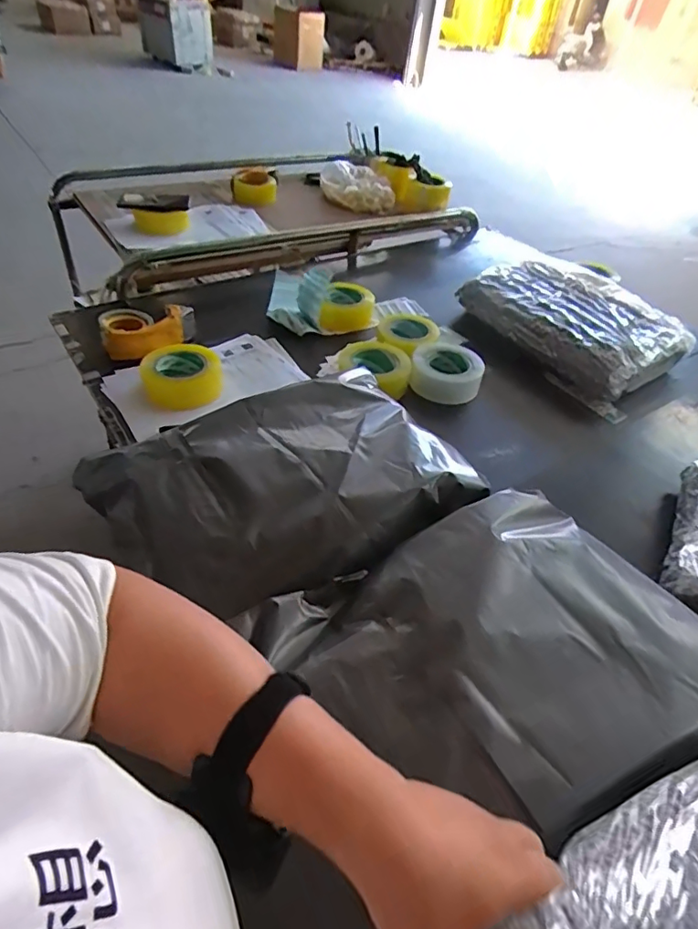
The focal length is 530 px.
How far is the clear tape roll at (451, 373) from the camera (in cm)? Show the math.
Edges: (410, 373), (484, 373)
True size ≈ 12.9 cm
Size in pixels = 484 − 410 = 74 px
Depth = focal length × true size / size in pixels = 530 × 12.9 / 74 = 92.4 cm
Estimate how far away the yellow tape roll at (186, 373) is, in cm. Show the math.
Edges: (139, 376), (223, 376)
True size ≈ 13.8 cm
Size in pixels = 223 − 139 = 84 px
Depth = focal length × true size / size in pixels = 530 × 13.8 / 84 = 87.1 cm
